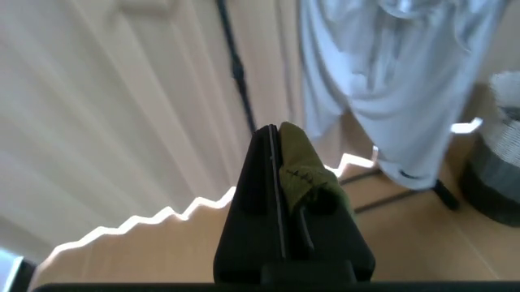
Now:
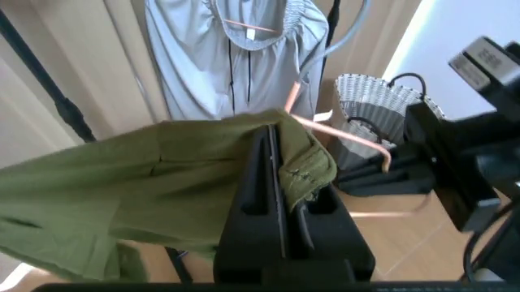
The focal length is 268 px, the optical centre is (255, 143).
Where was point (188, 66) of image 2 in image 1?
[330, 47]
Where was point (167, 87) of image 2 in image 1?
[306, 71]
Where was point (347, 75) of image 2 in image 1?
[509, 74]
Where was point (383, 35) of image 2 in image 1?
out of view
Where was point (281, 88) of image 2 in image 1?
[428, 65]
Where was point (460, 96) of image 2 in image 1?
out of view
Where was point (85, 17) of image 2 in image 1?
out of view
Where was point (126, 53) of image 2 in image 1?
[279, 32]
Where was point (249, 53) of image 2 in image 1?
[399, 25]
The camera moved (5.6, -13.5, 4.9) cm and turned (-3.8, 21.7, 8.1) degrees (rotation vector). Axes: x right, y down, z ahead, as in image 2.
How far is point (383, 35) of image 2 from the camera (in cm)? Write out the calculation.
In image 1: out of view, so can't triangulate
Estimated depth ≈ 136.5 cm
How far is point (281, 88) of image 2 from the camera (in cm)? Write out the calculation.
In image 1: (428, 65)
Lens distortion: small
Corrected for the turn = (428, 65) rotated by (3.8, -21.7, -8.1) degrees = (298, 43)
Parallax in y = 43 − 88 = -45 px
Pixels from centre = 43 − 143 = -100 px
Depth = (focal length × move down − pixels from centre × move ahead) ÷ parallax = (268 × (-13.5) − (-100) × 4.9) ÷ (-45) = (-3618 − (-490)) ÷ (-45) = -3128 ÷ (-45) = 69.5 cm
